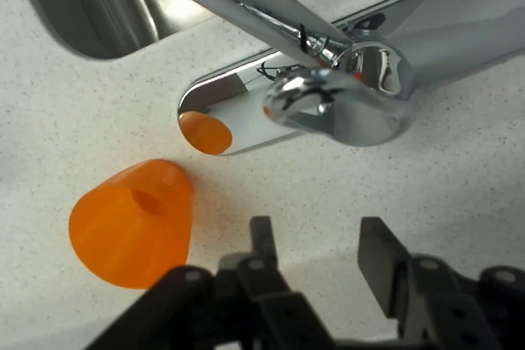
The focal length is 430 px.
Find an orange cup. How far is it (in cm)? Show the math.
Position in the image: (132, 230)
Opposite edges: (82, 263), (192, 191)
Apparent span = sqrt((192 - 82)^2 + (263 - 191)^2) = 131 px
Real span ≈ 9.0 cm
Distance = focal length * real span / apparent span = 430 * 9.0 / 131 = 29.5 cm
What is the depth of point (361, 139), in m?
0.201
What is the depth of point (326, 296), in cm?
30.6
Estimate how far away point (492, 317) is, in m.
0.115
